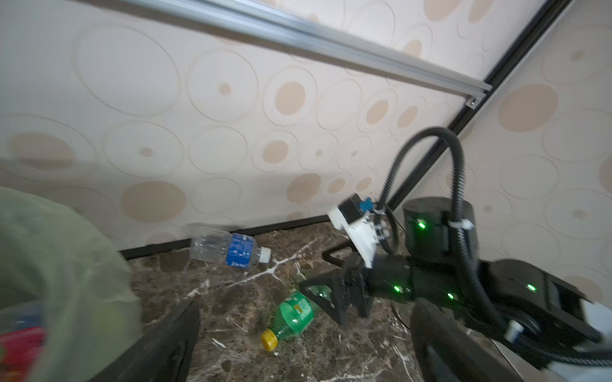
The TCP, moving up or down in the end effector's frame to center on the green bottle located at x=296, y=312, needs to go 10.8 in down.
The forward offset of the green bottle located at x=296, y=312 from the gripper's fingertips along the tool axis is 7.7 in.
